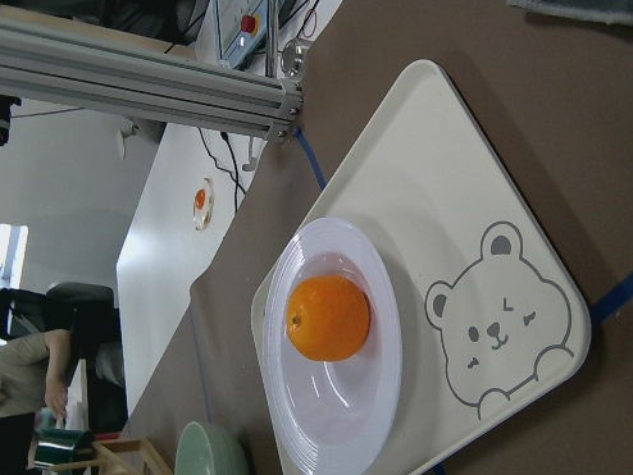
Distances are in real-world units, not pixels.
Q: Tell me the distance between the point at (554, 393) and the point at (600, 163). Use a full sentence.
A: From the point at (554, 393) to the point at (600, 163) it is 0.135 m.
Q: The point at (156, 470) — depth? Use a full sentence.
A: Relative to the camera, the point at (156, 470) sits at a depth of 0.954 m.
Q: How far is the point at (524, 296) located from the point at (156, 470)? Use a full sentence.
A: The 3D distance between the point at (524, 296) and the point at (156, 470) comes to 0.779 m.
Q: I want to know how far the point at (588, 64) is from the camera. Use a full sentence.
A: The range from the camera to the point at (588, 64) is 0.332 m.
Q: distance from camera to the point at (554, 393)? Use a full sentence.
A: Along the camera's viewing axis, the point at (554, 393) is 0.341 m out.
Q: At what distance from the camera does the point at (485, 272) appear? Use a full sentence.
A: The distance from the camera to the point at (485, 272) is 0.389 m.
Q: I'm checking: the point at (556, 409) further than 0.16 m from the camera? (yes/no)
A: yes
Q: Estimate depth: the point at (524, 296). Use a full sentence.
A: The estimated depth of the point at (524, 296) from the camera is 0.360 m.
